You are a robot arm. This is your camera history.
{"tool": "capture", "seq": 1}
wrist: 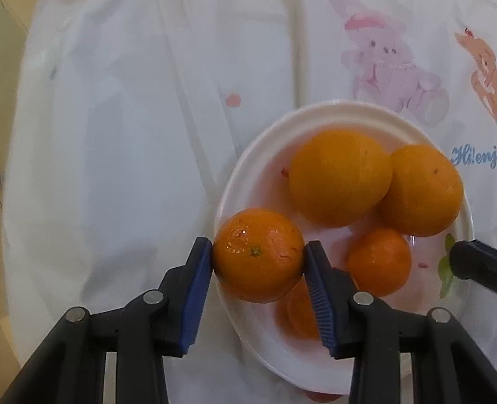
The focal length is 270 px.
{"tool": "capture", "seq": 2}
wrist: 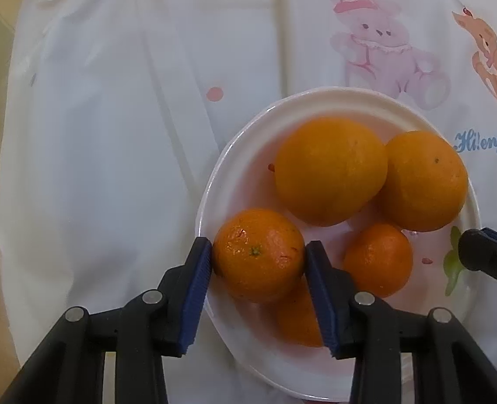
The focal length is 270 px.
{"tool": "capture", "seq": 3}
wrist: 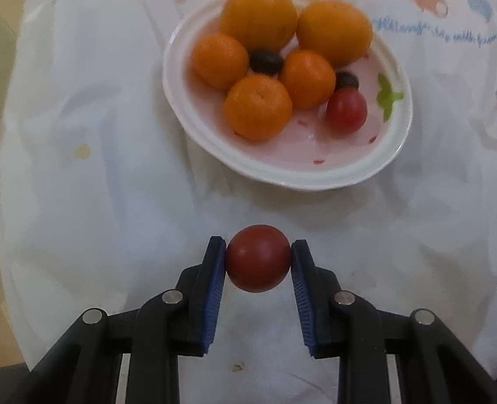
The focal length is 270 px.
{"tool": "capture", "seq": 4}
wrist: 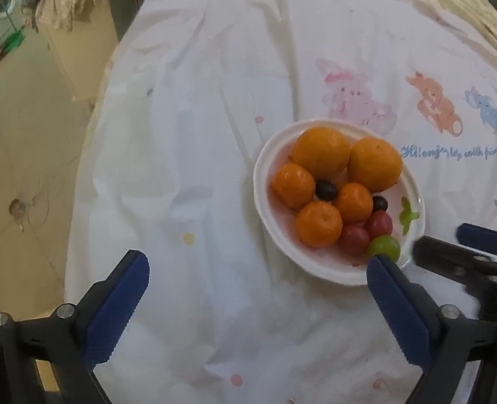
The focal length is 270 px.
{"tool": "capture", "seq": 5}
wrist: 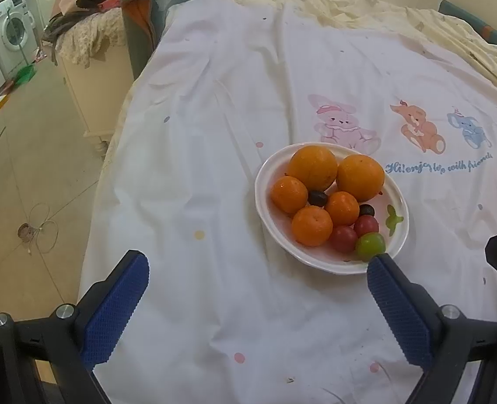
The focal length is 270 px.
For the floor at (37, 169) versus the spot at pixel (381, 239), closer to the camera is the spot at pixel (381, 239).
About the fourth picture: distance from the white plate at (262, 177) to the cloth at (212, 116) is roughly 0.10 meters
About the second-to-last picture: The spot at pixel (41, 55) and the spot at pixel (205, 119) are 1.70 meters apart.
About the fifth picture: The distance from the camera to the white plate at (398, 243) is 0.27 meters.
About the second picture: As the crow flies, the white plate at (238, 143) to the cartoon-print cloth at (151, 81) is 0.08 meters.
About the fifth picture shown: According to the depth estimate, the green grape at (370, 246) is 0.26 meters from the camera.
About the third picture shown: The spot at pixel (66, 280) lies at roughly 0.14 meters from the camera.
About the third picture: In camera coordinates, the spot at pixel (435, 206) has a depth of 0.18 meters.
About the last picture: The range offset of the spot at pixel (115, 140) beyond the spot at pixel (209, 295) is 0.17 meters.
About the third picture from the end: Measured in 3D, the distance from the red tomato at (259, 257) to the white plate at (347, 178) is 0.09 meters.
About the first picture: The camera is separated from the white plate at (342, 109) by 0.17 meters.
